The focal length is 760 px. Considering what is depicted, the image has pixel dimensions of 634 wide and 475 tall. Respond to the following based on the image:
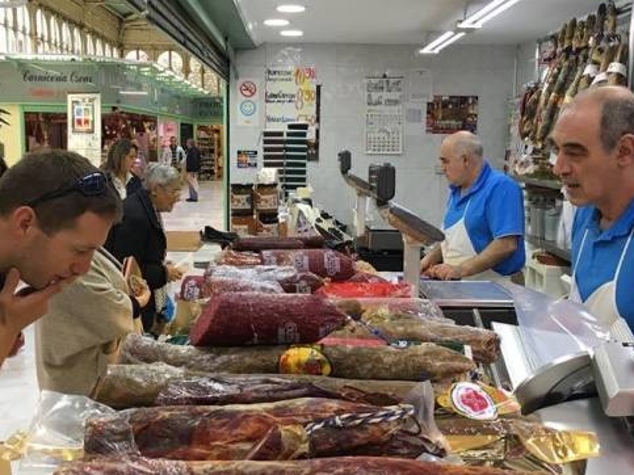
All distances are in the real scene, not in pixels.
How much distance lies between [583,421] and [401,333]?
2.35 feet

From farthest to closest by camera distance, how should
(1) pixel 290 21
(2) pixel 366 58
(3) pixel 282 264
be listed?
(2) pixel 366 58, (1) pixel 290 21, (3) pixel 282 264

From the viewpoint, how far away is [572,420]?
1.30 m

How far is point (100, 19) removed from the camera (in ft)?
50.4

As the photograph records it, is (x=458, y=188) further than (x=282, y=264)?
Yes

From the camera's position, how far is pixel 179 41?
675 cm

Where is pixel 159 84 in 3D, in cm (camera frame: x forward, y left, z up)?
(2060, 428, 415)

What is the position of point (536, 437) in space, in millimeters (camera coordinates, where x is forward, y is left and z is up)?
(1256, -362, -331)

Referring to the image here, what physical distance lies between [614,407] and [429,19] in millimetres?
7751

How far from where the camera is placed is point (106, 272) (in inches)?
135

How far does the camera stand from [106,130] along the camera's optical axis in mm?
17224

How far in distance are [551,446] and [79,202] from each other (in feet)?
3.63

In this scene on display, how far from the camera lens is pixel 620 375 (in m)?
1.18

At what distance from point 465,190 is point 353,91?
5940 millimetres

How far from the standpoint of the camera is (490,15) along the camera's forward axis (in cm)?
687

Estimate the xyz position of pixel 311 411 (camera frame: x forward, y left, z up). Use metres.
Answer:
(1.30, 0.01, -0.30)

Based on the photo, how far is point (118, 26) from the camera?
55.7ft

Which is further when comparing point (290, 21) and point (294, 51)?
point (294, 51)

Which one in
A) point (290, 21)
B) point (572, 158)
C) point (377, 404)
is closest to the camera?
point (377, 404)

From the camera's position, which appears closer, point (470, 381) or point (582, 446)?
point (582, 446)

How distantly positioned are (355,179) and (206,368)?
2.53 metres

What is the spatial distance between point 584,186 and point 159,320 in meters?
3.27

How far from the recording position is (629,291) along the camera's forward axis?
7.61 feet
